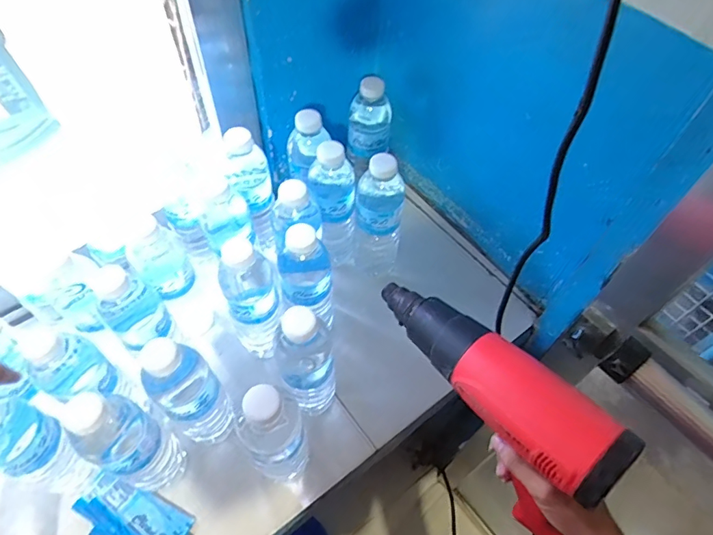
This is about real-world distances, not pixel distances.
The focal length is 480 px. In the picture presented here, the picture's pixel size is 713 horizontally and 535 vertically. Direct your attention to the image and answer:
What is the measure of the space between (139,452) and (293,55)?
490 millimetres

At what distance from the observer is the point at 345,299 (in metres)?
0.670

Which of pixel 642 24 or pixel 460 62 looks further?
pixel 460 62

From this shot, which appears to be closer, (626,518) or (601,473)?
(601,473)

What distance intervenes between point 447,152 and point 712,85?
375 millimetres

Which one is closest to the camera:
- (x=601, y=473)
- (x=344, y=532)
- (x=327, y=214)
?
(x=601, y=473)

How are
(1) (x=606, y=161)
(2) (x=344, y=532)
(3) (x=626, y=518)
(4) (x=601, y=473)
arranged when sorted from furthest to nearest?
(3) (x=626, y=518)
(2) (x=344, y=532)
(1) (x=606, y=161)
(4) (x=601, y=473)

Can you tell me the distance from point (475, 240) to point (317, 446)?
37.9 centimetres

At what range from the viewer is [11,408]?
432 mm

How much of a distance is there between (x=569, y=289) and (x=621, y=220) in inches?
5.86

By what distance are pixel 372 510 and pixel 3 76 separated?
1226mm

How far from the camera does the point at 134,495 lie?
1.735ft

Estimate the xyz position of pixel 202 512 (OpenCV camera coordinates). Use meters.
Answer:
(-0.169, 0.268, 0.524)

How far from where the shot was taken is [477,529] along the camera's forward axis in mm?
1220

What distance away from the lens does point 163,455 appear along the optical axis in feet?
1.766

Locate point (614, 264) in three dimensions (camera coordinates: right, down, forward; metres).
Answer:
(0.267, -0.003, 0.496)

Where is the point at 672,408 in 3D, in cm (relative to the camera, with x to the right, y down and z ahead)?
(28.4, 12.6, 43.0)

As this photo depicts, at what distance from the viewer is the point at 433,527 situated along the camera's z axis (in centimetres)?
123.2

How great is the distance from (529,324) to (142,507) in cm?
53.2

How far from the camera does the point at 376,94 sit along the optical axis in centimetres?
63.2

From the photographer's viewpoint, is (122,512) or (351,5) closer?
(122,512)

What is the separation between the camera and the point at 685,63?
1.253 ft

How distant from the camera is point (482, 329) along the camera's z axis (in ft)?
1.539
